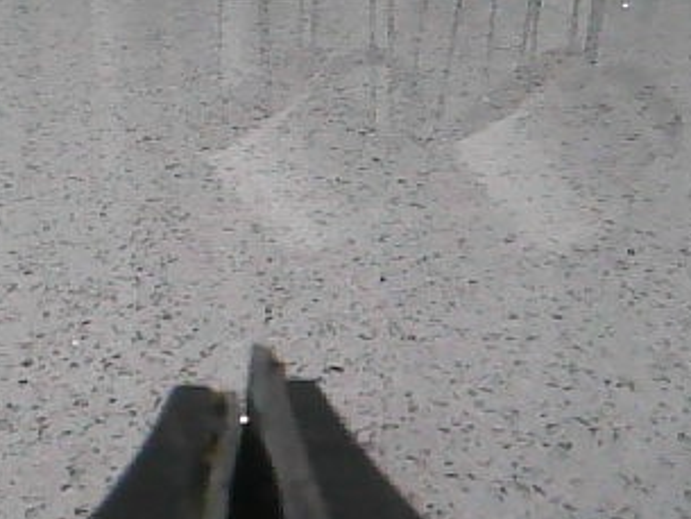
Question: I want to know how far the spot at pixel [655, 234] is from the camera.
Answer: 13.0in

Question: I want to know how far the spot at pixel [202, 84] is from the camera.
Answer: 16.8in

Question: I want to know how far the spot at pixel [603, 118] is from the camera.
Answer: 16.0in

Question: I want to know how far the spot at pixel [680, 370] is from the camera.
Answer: 10.7in

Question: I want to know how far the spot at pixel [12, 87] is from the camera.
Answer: 16.4in

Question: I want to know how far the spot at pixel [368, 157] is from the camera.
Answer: 14.6in

